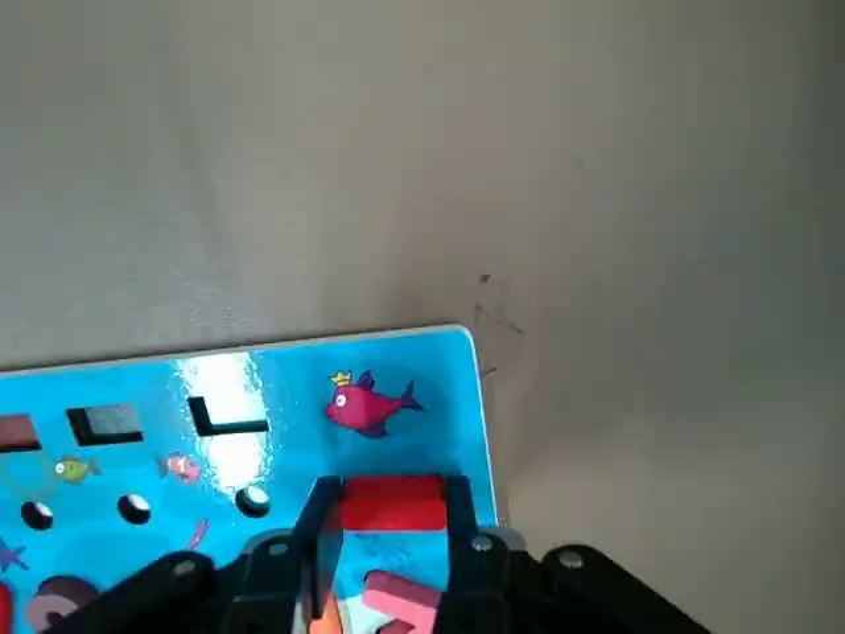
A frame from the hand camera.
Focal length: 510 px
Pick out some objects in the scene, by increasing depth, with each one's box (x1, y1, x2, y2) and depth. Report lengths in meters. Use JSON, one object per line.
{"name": "red block", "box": [341, 476, 446, 532], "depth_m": 0.148}
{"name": "pink block", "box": [363, 571, 441, 634], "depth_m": 0.169}
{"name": "blue shape sorter board", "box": [0, 326, 496, 634], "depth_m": 0.176}

